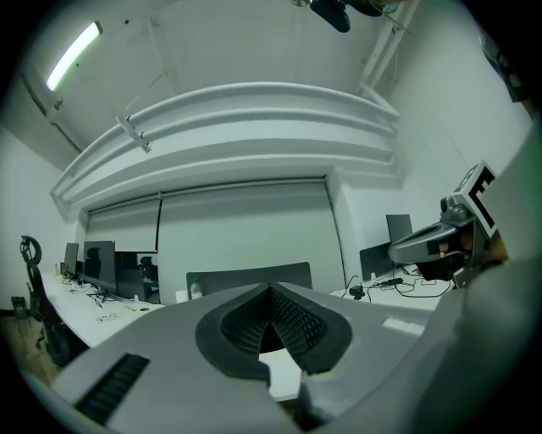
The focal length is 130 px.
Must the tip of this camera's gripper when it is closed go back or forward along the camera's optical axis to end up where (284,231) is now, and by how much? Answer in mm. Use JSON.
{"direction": "forward", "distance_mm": 1003}

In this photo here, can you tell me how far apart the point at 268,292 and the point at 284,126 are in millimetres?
1327

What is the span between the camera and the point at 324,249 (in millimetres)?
1092

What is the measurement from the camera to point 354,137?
3.623 ft

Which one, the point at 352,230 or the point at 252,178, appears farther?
the point at 252,178

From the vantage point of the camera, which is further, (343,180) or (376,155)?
(376,155)

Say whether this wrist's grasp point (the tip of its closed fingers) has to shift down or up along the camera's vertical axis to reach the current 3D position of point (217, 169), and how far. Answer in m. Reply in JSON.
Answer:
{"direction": "up", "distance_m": 0.476}

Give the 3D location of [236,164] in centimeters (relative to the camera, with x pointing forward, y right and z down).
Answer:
(103.8, -29.8, -46.0)

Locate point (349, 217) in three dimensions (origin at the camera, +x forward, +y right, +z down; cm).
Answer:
(99.4, 66.3, -0.7)

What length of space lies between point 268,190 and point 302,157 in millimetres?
447

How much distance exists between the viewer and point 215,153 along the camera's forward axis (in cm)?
105.8

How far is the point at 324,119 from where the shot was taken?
833 millimetres

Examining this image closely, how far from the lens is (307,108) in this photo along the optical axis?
0.881 meters

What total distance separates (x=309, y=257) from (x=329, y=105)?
4.451 feet

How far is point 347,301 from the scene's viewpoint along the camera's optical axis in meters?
0.067

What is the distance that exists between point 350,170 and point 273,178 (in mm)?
789

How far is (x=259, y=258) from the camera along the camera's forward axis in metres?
1.038

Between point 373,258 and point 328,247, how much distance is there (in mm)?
399

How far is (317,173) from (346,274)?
1.015m

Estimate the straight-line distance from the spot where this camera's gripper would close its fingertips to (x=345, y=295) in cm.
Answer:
77.1

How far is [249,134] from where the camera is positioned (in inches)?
39.52

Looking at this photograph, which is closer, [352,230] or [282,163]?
[352,230]

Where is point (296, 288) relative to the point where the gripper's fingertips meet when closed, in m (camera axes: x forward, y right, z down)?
(-0.014, 0.013, 0.004)

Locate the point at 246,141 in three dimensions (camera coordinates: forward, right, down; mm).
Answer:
(1006, -219, -662)

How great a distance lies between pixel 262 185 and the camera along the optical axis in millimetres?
1227
